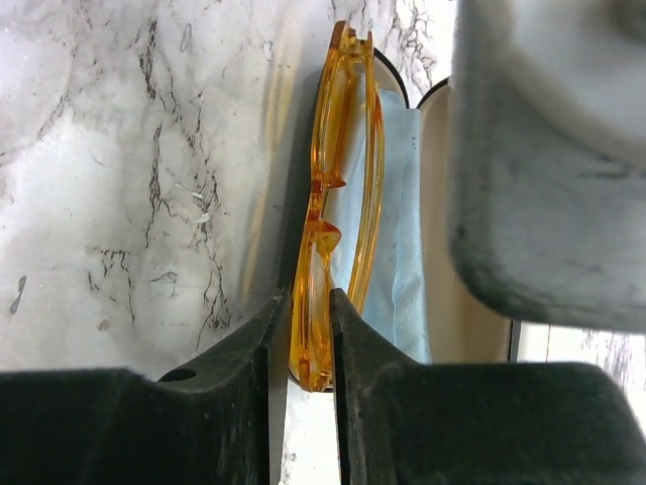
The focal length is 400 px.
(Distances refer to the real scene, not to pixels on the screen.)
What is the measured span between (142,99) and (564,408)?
164 millimetres

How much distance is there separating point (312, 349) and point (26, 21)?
0.150m

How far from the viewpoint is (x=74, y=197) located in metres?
0.137

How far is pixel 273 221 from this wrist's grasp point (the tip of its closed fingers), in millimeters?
48

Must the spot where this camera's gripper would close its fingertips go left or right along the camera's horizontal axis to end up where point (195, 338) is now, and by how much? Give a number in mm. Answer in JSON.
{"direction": "left", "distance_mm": 48}

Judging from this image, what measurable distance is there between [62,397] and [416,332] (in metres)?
0.167

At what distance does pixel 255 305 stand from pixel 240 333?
3.15 inches

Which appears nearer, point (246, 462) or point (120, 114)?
point (246, 462)

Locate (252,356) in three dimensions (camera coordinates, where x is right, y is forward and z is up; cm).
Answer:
(-1.6, 8.4, -2.4)

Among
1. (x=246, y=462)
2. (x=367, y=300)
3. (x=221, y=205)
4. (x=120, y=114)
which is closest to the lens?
(x=246, y=462)

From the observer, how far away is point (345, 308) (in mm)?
117

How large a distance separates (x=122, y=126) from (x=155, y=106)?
0.050 ft

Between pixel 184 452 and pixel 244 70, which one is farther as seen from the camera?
pixel 244 70

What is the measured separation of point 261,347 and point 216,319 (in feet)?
0.263

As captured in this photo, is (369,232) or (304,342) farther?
(369,232)

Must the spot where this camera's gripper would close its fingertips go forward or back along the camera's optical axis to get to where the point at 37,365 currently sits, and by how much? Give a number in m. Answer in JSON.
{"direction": "back", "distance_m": 0.018}

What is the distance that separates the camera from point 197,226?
162mm

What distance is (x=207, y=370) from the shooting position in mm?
74

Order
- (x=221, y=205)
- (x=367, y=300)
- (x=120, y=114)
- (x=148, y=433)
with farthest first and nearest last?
(x=367, y=300), (x=221, y=205), (x=120, y=114), (x=148, y=433)

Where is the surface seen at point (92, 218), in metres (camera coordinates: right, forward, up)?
(-0.084, 0.141, 0.010)

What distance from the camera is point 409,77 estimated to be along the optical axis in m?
0.230

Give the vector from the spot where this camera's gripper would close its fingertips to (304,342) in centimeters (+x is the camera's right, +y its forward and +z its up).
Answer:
(-0.3, 0.6, -1.8)

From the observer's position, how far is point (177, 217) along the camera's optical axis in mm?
157

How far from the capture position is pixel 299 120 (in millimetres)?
189

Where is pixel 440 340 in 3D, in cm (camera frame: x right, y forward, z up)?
(5.4, 18.5, -4.4)

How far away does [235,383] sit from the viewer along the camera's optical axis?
6.9 centimetres

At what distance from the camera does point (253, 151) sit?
0.176m
